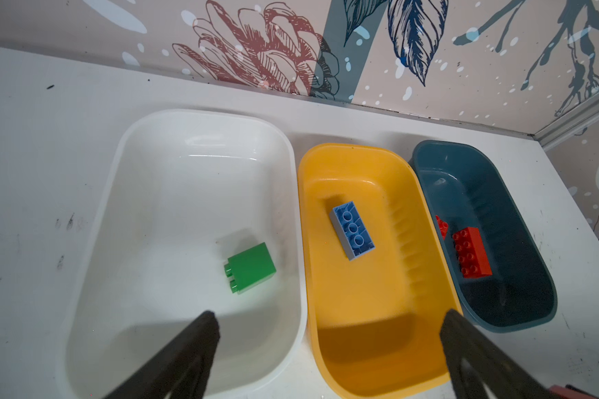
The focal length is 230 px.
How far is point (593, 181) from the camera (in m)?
0.547
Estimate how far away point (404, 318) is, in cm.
28.4
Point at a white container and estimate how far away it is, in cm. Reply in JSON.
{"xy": [200, 198], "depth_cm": 27.4}
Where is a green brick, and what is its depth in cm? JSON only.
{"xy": [250, 269], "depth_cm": 22.7}
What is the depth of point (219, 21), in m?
0.331
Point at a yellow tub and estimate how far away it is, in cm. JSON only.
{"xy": [381, 299], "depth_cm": 28.6}
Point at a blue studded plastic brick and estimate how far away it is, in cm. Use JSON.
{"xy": [353, 235], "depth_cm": 29.7}
